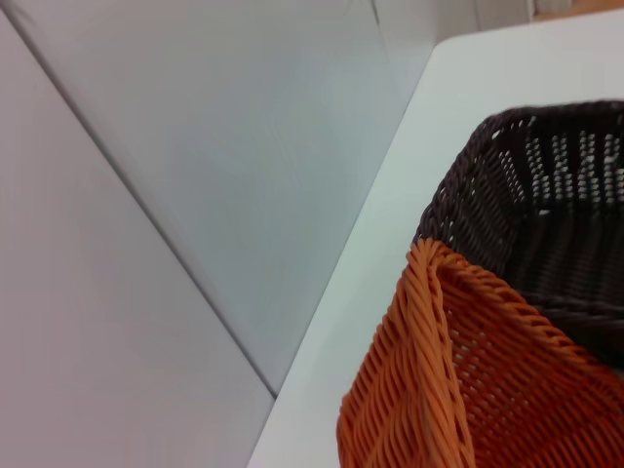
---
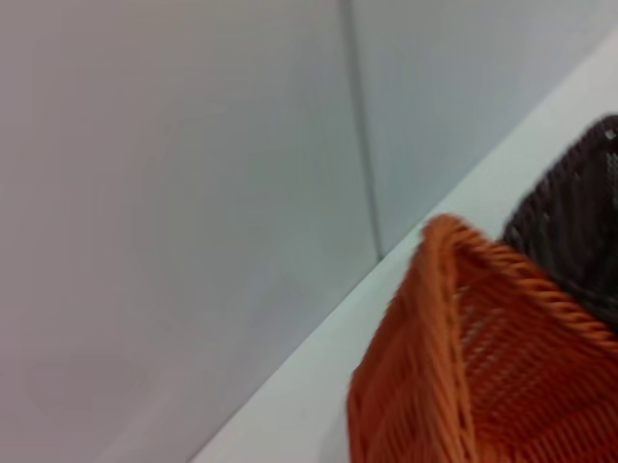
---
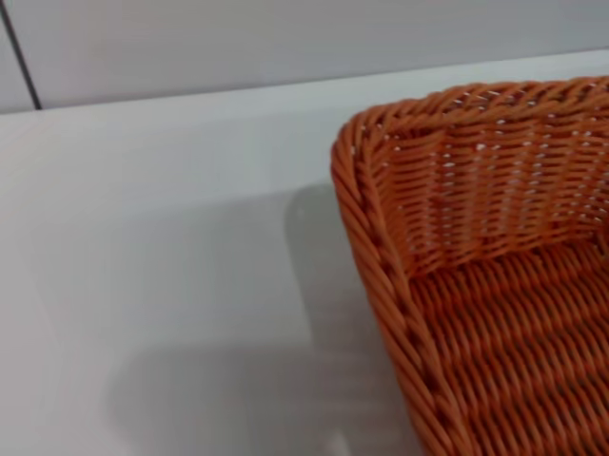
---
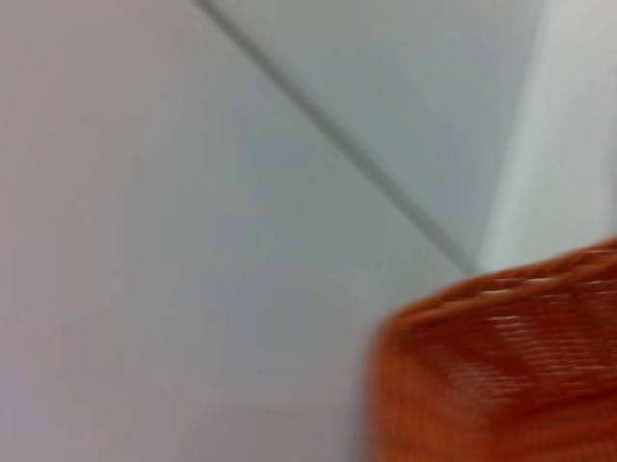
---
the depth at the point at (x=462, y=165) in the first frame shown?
20.9 inches.
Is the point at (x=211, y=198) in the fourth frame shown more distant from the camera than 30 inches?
No.
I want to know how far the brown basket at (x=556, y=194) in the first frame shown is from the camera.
23.1 inches.
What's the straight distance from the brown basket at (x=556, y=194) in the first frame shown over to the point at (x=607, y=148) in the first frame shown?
2.5 inches.
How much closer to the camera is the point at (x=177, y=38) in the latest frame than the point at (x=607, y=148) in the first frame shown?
9.5 inches.
